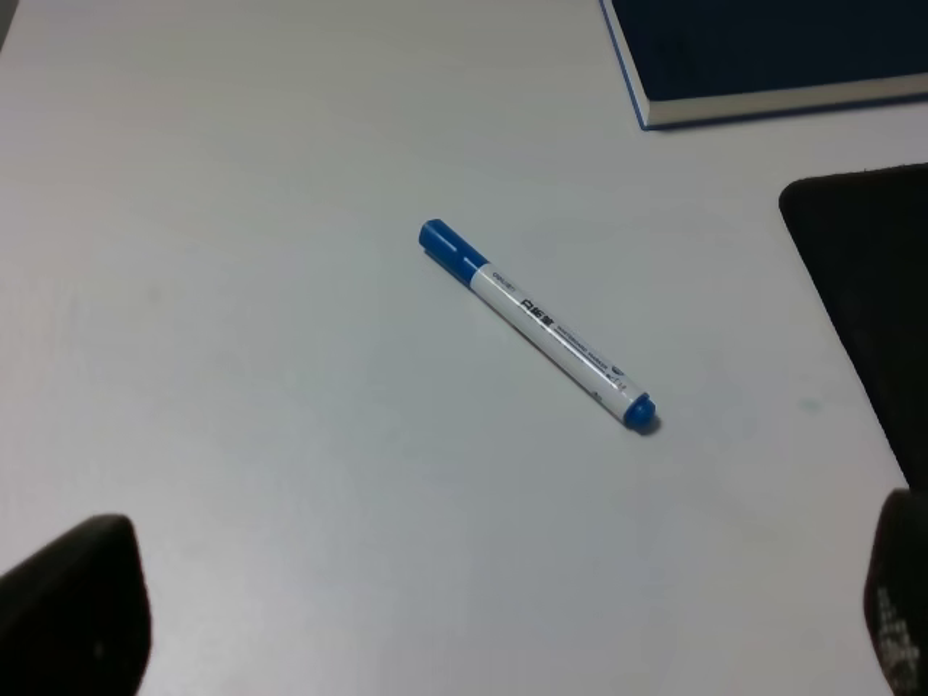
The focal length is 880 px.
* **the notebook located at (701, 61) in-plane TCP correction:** Right: 4.8 inches, then up: 1.3 inches.
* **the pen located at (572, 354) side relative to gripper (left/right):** Right.
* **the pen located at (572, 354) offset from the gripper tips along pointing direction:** 9.6 inches.
